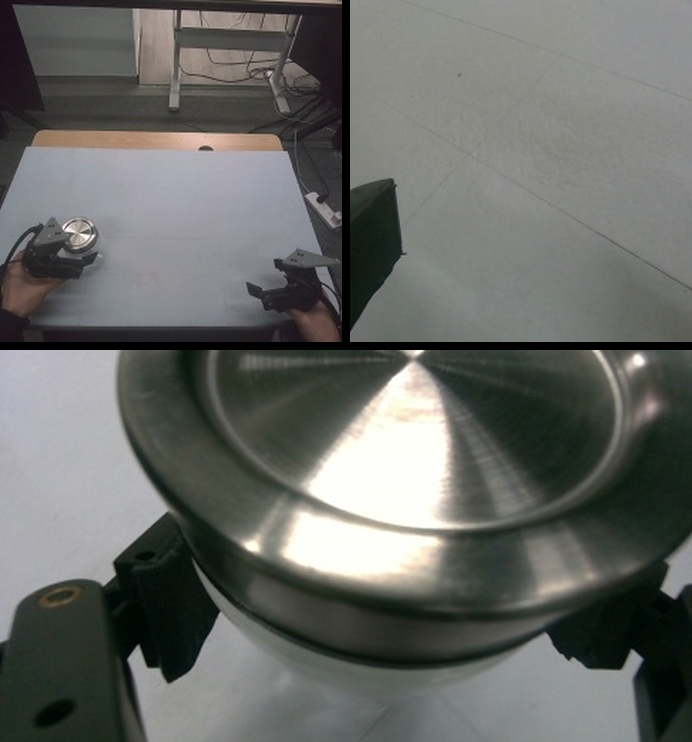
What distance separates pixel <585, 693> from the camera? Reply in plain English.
Close to 147 mm.
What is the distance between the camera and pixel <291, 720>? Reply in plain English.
It's about 142 mm away.
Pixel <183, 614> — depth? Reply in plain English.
I'd estimate 79 mm.
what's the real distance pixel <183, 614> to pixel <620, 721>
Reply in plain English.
It comes to 169 mm.
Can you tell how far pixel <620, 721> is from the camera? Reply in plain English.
The depth is 142 mm.
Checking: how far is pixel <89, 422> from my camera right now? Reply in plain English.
Depth: 225 mm.
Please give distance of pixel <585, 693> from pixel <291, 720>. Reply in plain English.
Roughly 122 mm.
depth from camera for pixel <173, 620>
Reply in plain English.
It's roughly 76 mm from the lens.
